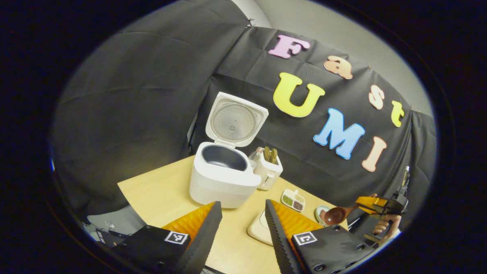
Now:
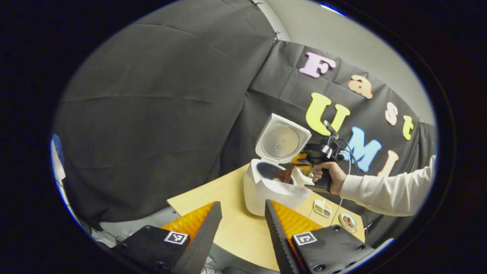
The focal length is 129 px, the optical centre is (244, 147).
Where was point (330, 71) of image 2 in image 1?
[303, 52]
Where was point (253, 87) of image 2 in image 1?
[218, 72]
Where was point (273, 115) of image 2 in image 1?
[220, 93]
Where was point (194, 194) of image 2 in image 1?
[143, 178]
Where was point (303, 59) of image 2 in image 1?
[273, 42]
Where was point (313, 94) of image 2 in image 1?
[282, 74]
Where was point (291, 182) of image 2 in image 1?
[243, 168]
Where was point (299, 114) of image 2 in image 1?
[266, 95]
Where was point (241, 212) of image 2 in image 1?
[186, 199]
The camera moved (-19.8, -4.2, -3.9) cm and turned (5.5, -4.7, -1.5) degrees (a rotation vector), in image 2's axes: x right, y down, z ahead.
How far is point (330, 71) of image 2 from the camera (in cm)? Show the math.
In image 1: (303, 52)
Lens distortion: too large to triangulate
Estimated depth ~ 75.6 cm
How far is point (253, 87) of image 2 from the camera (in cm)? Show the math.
In image 1: (218, 72)
Lens distortion: too large to triangulate
Estimated depth ~ 103.5 cm
